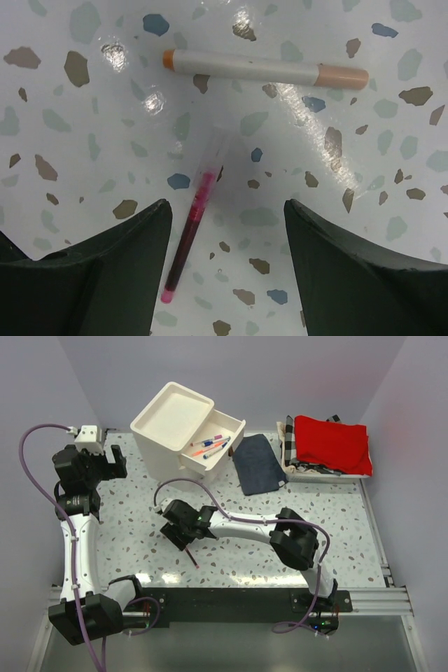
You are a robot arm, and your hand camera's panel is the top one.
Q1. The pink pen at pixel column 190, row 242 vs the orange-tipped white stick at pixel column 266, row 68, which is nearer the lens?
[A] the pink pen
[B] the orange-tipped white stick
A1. B

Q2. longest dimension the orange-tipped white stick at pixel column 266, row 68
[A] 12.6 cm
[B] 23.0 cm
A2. A

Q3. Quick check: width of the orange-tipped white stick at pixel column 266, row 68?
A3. 1.3 cm.

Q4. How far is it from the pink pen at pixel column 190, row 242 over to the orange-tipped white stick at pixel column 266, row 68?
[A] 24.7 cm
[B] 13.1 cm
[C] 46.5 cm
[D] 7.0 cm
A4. B

